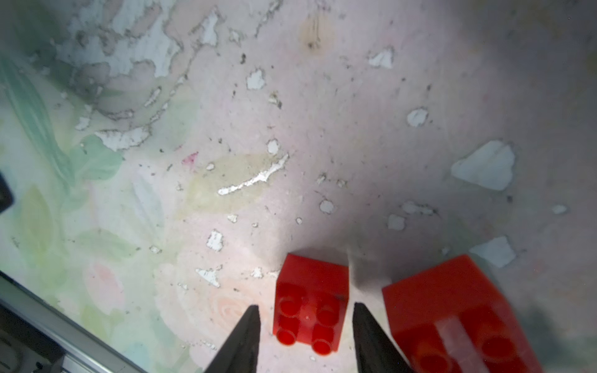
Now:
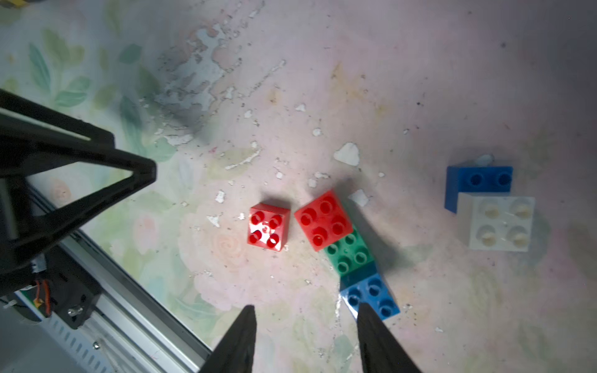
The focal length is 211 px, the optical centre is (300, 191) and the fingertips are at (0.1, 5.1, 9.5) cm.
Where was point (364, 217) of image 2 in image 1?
[500, 287]
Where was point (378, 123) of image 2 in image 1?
[583, 94]
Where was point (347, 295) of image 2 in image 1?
out of view
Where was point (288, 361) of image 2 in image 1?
out of view
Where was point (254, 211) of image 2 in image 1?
[285, 284]
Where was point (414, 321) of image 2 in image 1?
out of view
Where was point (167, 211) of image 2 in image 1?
[129, 259]
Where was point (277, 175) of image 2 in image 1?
[323, 206]
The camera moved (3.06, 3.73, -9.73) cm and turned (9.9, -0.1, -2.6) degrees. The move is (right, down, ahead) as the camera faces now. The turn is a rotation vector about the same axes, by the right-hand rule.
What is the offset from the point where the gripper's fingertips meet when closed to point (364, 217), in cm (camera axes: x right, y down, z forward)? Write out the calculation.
In image 1: (500, 287)
Lens distortion: small
Corrected for the turn = (500, 287) rotated by (-9.9, 0.1, 2.6) degrees = (516, 346)
Shift in x = 516 - 364 = 152 px
Pixels from centre = 516 - 300 = 216 px
Depth = (focal length * move right - pixels from centre * move ahead) / shift = (211 * 3.06 - 216 * (-9.73)) / 152 = (645.66 - (-2101.68)) / 152 = 2747.34 / 152 = 18.1 cm
Right of the camera = (x - centre x) * depth / focal length = (364 - 300) * 18.1 / 211 = 5.5 cm
Down from the camera = (y - centre y) * depth / focal length = (217 - 191) * 18.1 / 211 = 2.2 cm
From the fingertips = (right, down, depth) - fingertips = (5.5, 2.2, 18.1) - (0.1, 5.1, 9.5) = (5.4, -2.9, 8.6) cm
Would closing now pinch that exact spot? no
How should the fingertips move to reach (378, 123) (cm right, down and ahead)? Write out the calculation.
In image 1: (583, 94)
Lens distortion: small
Corrected for the turn = (583, 94) rotated by (-9.9, 0.1, 2.6) degrees = (571, 147)
Shift in x = 571 - 378 = 193 px
Pixels from centre = 571 - 300 = 271 px
Depth = (focal length * move right - pixels from centre * move ahead) / shift = (211 * 3.06 - 271 * (-9.73)) / 193 = (645.66 - (-2636.83)) / 193 = 3282.49 / 193 = 17.0 cm
Right of the camera: about 6.4 cm
Down from the camera: about -5.1 cm
From the fingertips = (right, down, depth) - fingertips = (6.4, -5.1, 17.0) - (0.1, 5.1, 9.5) = (6.3, -10.2, 7.5) cm
Would closing now pinch that exact spot? no
